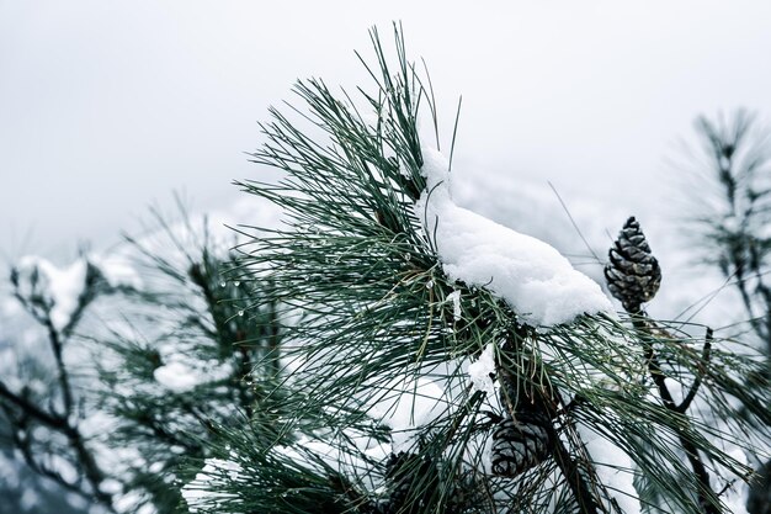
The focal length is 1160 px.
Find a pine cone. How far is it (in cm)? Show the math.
Pixel: (520, 434)
Endpoints: (516, 475), (522, 388)
Apparent span = √((522 - 516)² + (475 - 388)²) = 87 px
Actual span ≈ 5.6 cm
Distance from the camera = focal length · actual span / apparent span = 1160 · 5.6 / 87 = 74.7 cm
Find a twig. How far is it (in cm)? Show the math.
Pixel: (698, 375)
Endpoints: (684, 412), (711, 329)
Apparent span = √((711 - 684)² + (412 - 329)²) = 87 px
Actual span ≈ 6.3 cm
Distance from the camera = focal length · actual span / apparent span = 1160 · 6.3 / 87 = 84.0 cm
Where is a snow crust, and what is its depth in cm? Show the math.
Pixel: (501, 258)
Endpoints: (420, 199), (595, 312)
Apparent span = √((595 - 420)² + (312 - 199)²) = 208 px
Actual span ≈ 13.5 cm
Distance from the camera = focal length · actual span / apparent span = 1160 · 13.5 / 208 = 75.3 cm
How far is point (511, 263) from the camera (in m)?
0.75
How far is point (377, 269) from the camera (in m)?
0.78
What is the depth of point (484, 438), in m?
0.79
